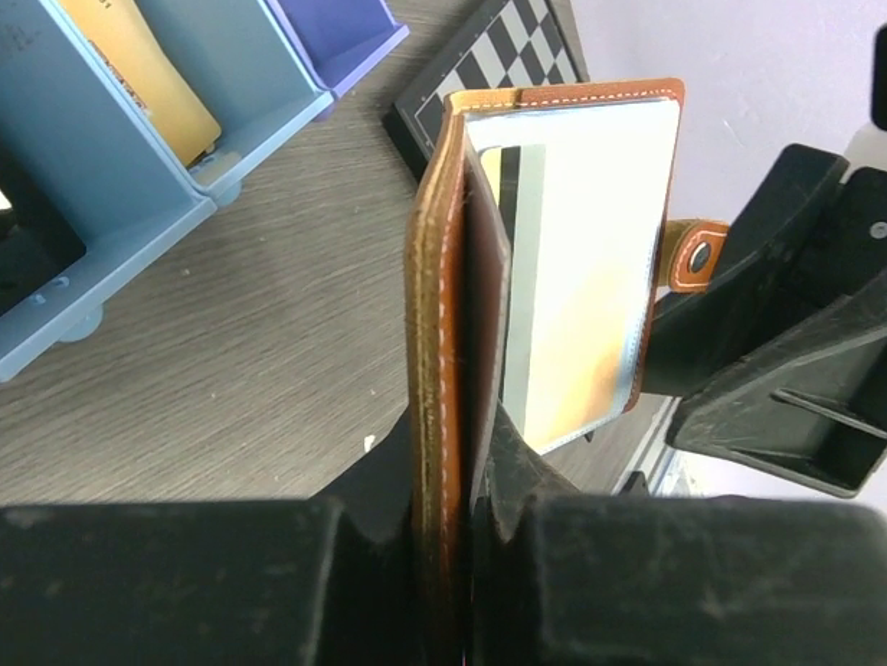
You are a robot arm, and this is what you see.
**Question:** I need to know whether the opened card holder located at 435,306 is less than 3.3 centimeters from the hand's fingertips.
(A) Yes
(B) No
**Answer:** B

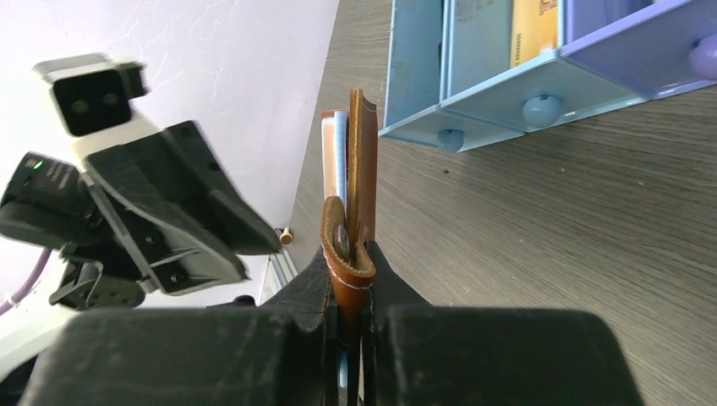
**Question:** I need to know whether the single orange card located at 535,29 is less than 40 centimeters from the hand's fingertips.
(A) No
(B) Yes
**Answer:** B

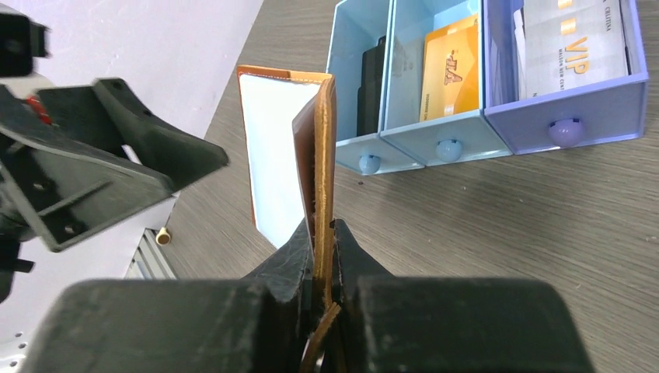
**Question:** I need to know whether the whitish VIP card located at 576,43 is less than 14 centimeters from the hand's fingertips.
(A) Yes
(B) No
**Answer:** B

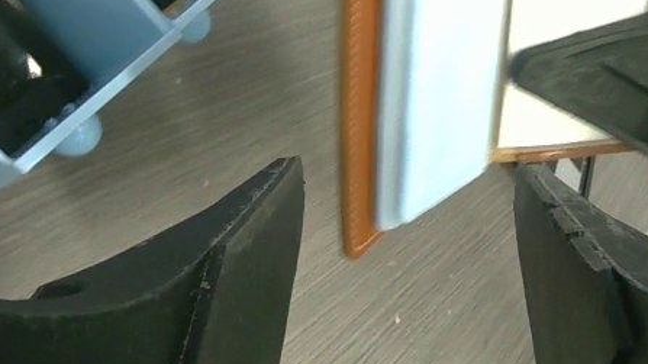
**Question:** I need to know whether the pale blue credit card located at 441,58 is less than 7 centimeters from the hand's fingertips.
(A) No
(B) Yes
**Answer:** B

